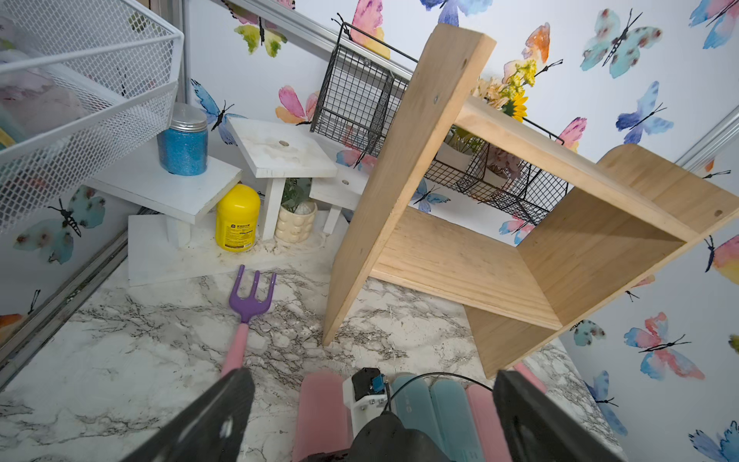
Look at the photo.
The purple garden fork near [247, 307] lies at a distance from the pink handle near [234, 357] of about 9.4 centimeters.
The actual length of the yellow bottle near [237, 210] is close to 12.8 centimeters.
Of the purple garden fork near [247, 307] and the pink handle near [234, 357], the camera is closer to the pink handle.
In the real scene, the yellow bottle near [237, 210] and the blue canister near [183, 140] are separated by 12.8 centimeters, point to point.
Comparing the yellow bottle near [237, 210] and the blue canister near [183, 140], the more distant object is the yellow bottle.
